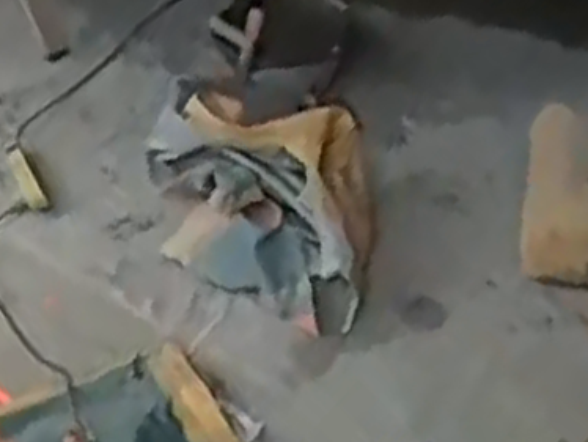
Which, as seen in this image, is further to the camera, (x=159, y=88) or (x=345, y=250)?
(x=159, y=88)

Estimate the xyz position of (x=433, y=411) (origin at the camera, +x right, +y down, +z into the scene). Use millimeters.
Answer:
(223, 305, 1839)

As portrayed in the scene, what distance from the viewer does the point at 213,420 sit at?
1.76m

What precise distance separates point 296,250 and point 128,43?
829 millimetres

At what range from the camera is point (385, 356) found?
188.2 centimetres

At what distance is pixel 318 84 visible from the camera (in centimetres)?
229.3

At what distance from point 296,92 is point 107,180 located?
409 millimetres

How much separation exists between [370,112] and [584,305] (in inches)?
24.25

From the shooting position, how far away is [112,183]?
2.13 m

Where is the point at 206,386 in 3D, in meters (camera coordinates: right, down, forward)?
(-0.139, 0.262, 1.804)

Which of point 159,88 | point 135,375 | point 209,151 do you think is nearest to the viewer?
point 135,375

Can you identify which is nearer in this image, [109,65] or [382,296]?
[382,296]

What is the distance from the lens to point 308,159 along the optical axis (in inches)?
75.72

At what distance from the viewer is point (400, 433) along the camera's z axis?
5.930 ft

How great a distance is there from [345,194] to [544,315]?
1.311 ft

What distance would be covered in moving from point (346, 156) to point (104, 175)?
1.657 ft

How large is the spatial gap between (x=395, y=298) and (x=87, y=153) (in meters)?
0.72

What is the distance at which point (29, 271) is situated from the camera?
78.57 inches

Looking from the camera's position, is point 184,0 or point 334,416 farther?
point 184,0

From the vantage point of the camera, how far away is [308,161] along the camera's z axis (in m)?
1.92

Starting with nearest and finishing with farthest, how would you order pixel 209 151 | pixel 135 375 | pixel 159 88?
1. pixel 135 375
2. pixel 209 151
3. pixel 159 88

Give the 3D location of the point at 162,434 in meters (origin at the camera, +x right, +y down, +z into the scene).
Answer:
(-0.200, 0.326, 1.733)

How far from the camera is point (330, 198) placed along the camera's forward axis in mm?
1942
